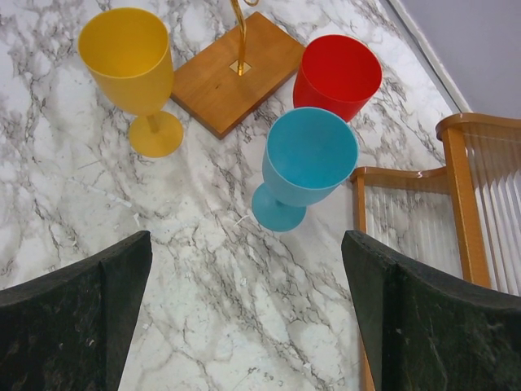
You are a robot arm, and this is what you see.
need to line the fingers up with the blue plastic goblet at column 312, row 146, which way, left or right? right
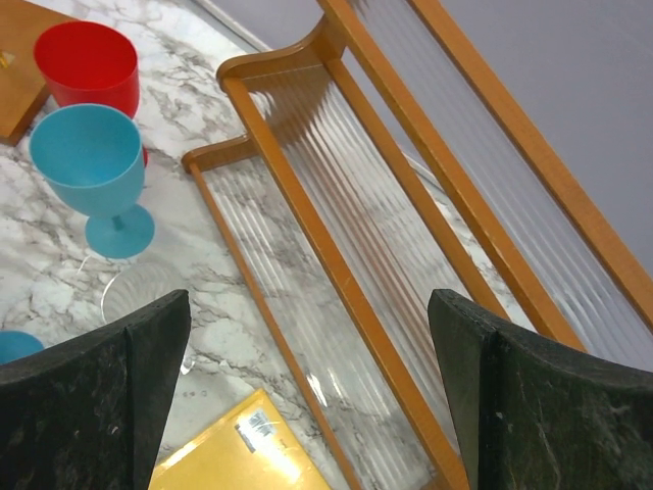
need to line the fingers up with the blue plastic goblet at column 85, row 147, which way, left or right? left
